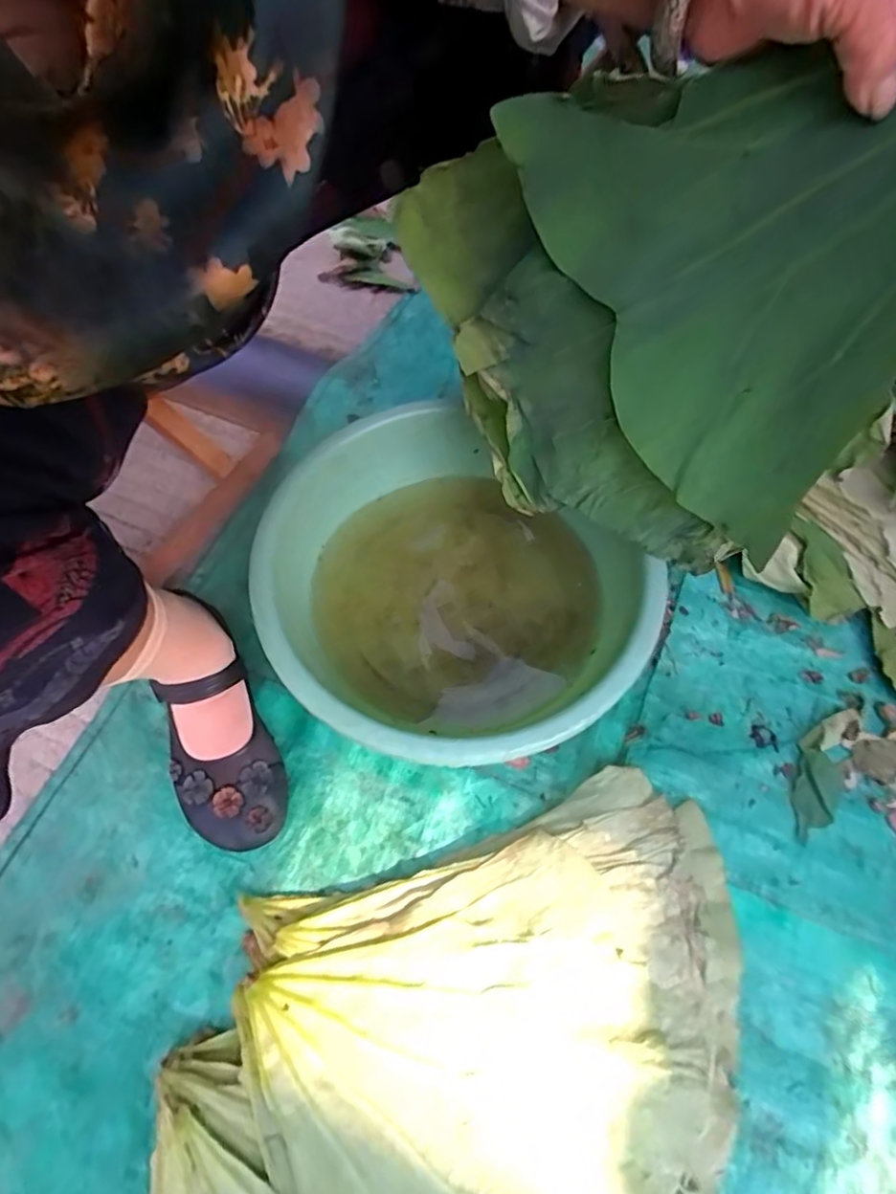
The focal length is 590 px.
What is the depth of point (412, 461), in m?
0.477
